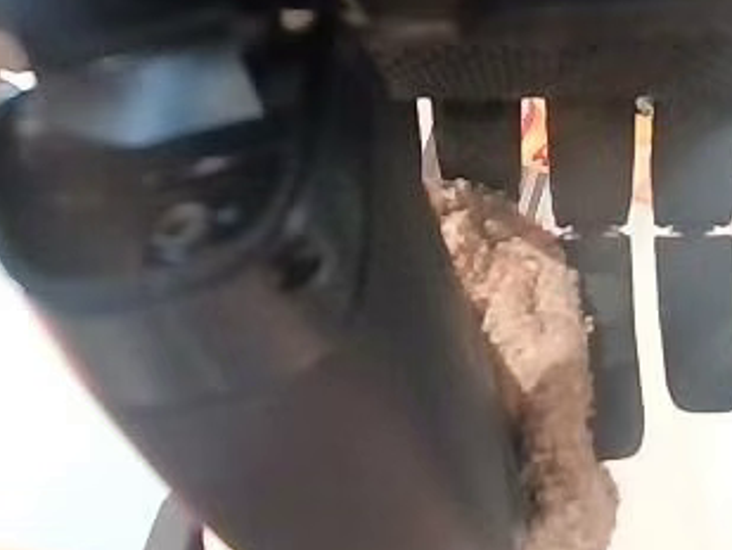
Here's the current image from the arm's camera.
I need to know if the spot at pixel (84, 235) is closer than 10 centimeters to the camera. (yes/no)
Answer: yes
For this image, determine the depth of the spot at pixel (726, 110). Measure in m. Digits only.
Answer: 0.097
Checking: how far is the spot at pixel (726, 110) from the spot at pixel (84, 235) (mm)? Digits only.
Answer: 86
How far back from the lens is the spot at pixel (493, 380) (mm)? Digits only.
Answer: 85
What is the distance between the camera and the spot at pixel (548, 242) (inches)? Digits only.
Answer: 4.0
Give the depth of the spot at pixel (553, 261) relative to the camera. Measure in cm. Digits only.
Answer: 9.9
